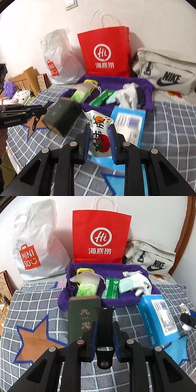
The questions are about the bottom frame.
**Question:** What's the distance from my viewpoint to the black watch strap at (104, 325)?
**Answer:** 0.120 metres.

**Question:** How far back from the lens is the red paper bag at (101, 236)?
**Answer:** 0.319 metres.

**Question:** What's the camera depth reading for the grey checked sheet at (35, 292)?
**Answer:** 0.301 metres.

**Question:** What is the distance between the camera and the dark green book at (78, 316)?
**Answer:** 0.190 metres.

**Question:** please estimate depth for the blue box at (155, 318)
**Answer:** 0.203 metres.

**Question:** If you measured from the camera, would the pale sling bag at (152, 256) or the green packet at (110, 290) be closer?
**Answer:** The green packet.

